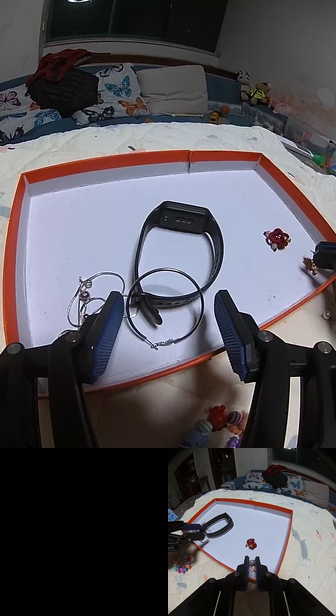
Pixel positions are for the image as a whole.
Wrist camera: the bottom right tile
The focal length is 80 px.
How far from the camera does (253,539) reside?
0.525ft

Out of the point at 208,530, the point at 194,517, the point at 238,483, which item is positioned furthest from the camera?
the point at 238,483

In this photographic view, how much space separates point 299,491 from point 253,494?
1.305 m

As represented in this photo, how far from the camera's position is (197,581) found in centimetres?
11.2

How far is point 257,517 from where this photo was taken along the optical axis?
0.222m

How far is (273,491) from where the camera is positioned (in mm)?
1200

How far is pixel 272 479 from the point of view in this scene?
1191 millimetres

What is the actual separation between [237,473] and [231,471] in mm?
1566

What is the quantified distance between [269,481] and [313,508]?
1300 mm

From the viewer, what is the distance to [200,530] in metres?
0.185

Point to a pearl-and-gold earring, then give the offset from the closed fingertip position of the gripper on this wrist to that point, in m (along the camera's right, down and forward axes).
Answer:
[252, 566], offset (0.001, 0.015, 0.004)

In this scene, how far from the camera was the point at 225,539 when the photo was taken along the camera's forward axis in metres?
0.179

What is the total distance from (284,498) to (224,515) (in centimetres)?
26.5

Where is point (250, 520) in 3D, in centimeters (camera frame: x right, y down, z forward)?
(-0.4, -3.3, 21.6)

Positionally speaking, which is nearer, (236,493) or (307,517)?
(307,517)

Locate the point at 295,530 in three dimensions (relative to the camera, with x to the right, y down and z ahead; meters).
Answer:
(0.116, -0.006, 0.187)

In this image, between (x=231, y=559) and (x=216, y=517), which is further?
(x=216, y=517)

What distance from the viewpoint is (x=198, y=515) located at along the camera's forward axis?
242mm
